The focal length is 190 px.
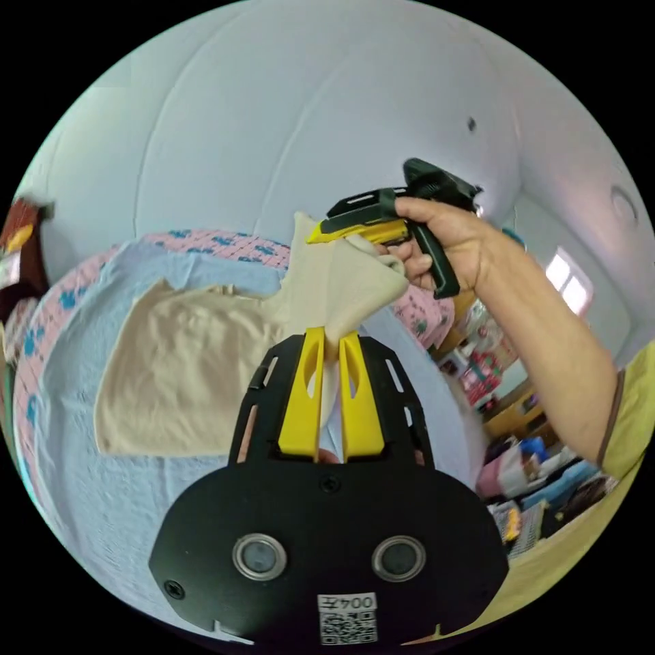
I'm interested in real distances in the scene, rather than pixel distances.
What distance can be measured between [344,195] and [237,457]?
3.962 ft

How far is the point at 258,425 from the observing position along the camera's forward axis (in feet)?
0.217

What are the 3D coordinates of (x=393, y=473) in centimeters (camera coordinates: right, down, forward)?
(1.9, 4.3, 4.8)

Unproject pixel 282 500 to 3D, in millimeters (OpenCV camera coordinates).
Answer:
(-13, 47, 41)

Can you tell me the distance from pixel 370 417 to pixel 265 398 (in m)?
0.044

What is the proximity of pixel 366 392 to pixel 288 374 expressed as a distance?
0.119 feet

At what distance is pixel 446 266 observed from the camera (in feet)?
0.529

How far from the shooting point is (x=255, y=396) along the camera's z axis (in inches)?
3.01

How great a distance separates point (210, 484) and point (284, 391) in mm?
47

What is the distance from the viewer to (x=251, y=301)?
44.0cm

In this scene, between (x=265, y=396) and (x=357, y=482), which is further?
(x=265, y=396)

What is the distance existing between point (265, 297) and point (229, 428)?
33.7cm

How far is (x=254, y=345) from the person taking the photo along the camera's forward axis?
35.2 cm

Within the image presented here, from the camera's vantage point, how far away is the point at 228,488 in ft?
0.137

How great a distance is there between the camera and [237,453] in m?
0.057

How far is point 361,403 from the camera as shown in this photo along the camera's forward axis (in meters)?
0.076

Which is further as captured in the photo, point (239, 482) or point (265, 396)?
point (265, 396)

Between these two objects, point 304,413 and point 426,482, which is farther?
point 304,413

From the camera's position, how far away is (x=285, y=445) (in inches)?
2.39

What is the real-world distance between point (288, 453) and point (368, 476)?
2.9cm

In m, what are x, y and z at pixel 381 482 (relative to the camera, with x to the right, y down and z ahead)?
(0.015, 0.044, 0.046)
